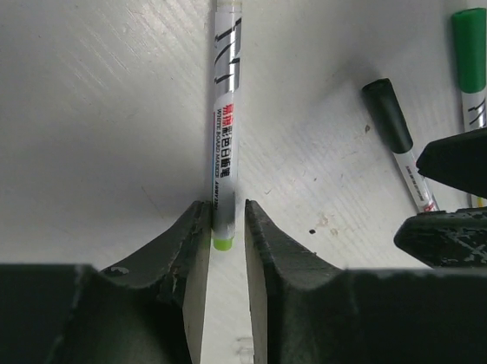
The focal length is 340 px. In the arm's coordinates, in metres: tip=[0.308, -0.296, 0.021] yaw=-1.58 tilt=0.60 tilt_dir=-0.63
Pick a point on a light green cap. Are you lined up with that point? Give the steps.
Light green cap: pixel (470, 22)
Going straight down, the gripper lands at: (226, 207)
Offset right in the image ≈ 0.113 m
Offset up in the image ≈ 0.076 m
Image right, in the arm's axes = (cos(yaw), sin(yaw)) = (cos(-1.58), sin(-1.58)) = (-0.009, -1.000)
Image up, in the arm's axes = (-sin(yaw), cos(yaw)) = (1.000, -0.009)
Move = offset right × image right + offset up × image up = 0.113 × (-0.009, -1.000) + 0.076 × (1.000, -0.009) = (0.075, -0.114) m
Goal = tip + move = (0.308, -0.296) + (0.075, -0.114) = (0.383, -0.410) m
Distance to move = √(0.075² + (-0.114)²) = 0.136 m
Lined up (within 0.02 m)? 0.136 ≥ 0.02, so no
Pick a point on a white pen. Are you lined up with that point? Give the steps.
White pen: pixel (224, 130)
Going straight down, the gripper lands at: (226, 207)
Offset right in the image ≈ 0.000 m
Offset up in the image ≈ 0.036 m
Image right, in the arm's axes = (cos(yaw), sin(yaw)) = (cos(-1.58), sin(-1.58)) = (-0.009, -1.000)
Image up, in the arm's axes = (-sin(yaw), cos(yaw)) = (1.000, -0.009)
Move = offset right × image right + offset up × image up = 0.000 × (-0.009, -1.000) + 0.036 × (1.000, -0.009) = (0.036, 0.000) m
Goal = tip + move = (0.308, -0.296) + (0.036, 0.000) = (0.344, -0.296) m
Distance to move = √(0.036² + 0.000²) = 0.036 m
Lined up (within 0.02 m)? 0.036 ≥ 0.02, so no
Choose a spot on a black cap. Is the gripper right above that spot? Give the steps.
Black cap: pixel (380, 100)
Going straight down, the gripper lands at: (226, 207)
Offset right in the image ≈ 0.071 m
Offset up in the image ≈ 0.044 m
Image right, in the arm's axes = (cos(yaw), sin(yaw)) = (cos(-1.58), sin(-1.58)) = (-0.009, -1.000)
Image up, in the arm's axes = (-sin(yaw), cos(yaw)) = (1.000, -0.009)
Move = offset right × image right + offset up × image up = 0.071 × (-0.009, -1.000) + 0.044 × (1.000, -0.009) = (0.043, -0.071) m
Goal = tip + move = (0.308, -0.296) + (0.043, -0.071) = (0.351, -0.367) m
Distance to move = √(0.043² + (-0.071)²) = 0.083 m
Lined up (within 0.02 m)? 0.083 ≥ 0.02, so no
